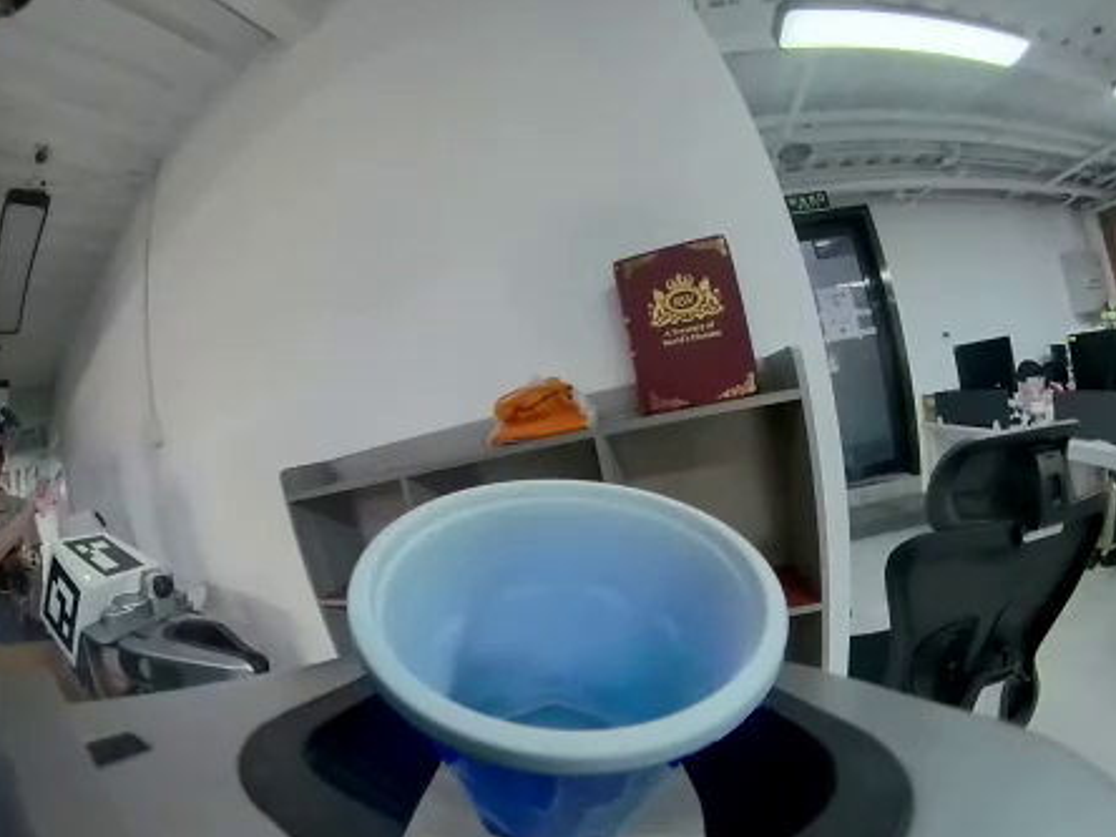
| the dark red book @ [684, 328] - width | 6 inches. |
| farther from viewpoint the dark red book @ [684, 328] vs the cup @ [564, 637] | The dark red book. |
